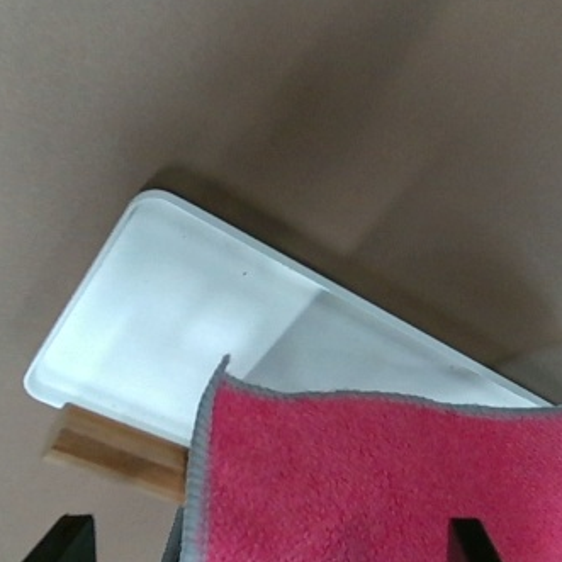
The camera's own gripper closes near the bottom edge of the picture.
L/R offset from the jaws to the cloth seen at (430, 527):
4.5 centimetres right
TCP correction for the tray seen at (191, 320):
3.9 centimetres left / 4.0 centimetres up
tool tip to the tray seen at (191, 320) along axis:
10.3 centimetres
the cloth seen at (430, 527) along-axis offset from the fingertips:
3.1 centimetres
